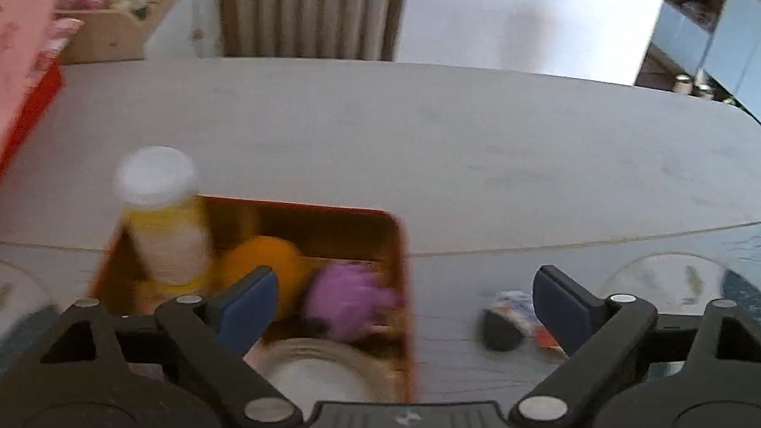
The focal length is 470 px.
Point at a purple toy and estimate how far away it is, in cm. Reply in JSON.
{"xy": [349, 298], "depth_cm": 25.4}
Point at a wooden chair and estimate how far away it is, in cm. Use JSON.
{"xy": [315, 2], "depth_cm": 108.3}
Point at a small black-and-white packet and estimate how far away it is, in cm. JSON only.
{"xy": [505, 323], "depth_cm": 29.6}
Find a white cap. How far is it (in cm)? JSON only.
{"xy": [157, 177], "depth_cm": 22.1}
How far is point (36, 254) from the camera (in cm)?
28.5
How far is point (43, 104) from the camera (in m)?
0.417
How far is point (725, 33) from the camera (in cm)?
214.8
